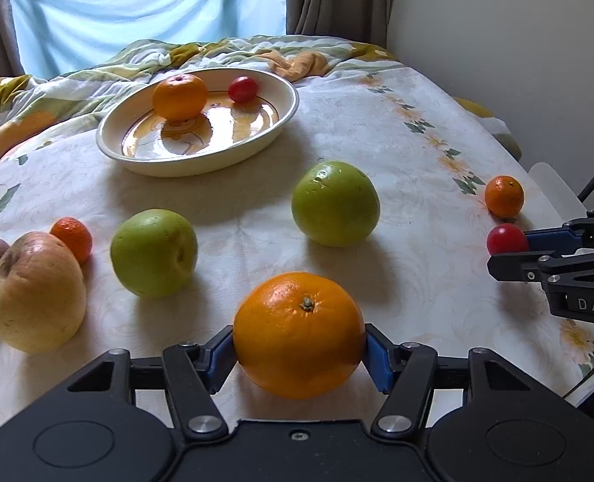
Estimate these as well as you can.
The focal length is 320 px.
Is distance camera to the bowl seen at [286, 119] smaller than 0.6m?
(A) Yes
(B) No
(A)
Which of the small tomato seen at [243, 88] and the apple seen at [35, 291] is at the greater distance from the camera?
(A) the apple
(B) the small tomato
(B)
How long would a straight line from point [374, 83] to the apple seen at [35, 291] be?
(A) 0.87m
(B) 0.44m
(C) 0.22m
(B)
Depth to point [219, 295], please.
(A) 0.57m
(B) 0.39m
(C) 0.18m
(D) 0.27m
(C)
